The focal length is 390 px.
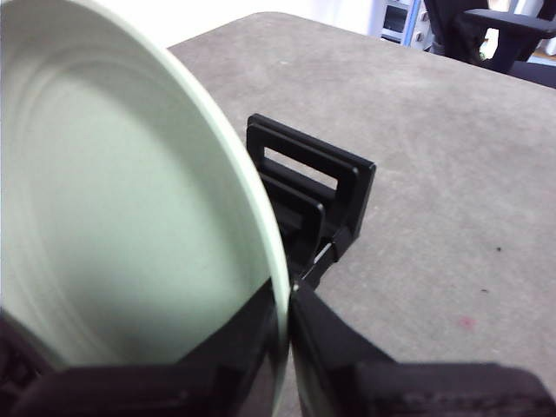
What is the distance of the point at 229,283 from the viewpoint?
0.14m

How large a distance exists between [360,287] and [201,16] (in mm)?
550

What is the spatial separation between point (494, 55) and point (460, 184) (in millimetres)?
813

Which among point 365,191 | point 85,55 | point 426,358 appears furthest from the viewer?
point 365,191

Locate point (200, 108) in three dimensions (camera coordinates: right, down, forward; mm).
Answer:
(-23, -27, 107)

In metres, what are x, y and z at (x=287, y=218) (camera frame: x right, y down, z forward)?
(0.003, 0.007, 0.308)

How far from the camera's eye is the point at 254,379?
3.26 inches

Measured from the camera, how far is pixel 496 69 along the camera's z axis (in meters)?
1.05

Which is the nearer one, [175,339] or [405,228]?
[175,339]

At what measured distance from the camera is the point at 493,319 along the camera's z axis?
0.958ft

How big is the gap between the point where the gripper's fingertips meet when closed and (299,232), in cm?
16.2

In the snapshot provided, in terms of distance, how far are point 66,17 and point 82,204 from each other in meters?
0.07

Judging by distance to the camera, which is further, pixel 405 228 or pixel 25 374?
pixel 405 228

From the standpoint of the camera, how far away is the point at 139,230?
15.2 cm

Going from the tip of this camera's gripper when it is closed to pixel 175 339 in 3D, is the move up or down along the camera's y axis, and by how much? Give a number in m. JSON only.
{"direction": "down", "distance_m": 0.025}

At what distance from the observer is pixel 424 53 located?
2.119 ft

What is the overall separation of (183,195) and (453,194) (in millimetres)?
324

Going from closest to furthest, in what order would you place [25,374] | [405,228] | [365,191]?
[25,374] → [365,191] → [405,228]

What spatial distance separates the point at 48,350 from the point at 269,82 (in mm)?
449

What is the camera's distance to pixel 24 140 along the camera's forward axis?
0.532 feet

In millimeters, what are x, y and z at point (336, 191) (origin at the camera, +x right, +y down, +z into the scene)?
(41, -14, 312)

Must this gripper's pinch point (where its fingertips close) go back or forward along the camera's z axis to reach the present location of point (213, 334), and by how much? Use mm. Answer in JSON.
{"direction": "back", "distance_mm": 41}

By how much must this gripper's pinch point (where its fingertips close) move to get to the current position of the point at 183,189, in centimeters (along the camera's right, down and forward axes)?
(-3.6, -3.4, 0.9)

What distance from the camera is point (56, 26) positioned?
13.5 centimetres

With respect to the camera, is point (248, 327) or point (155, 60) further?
point (155, 60)

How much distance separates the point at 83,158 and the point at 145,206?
3.2cm

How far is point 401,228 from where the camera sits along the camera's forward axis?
35.8 centimetres
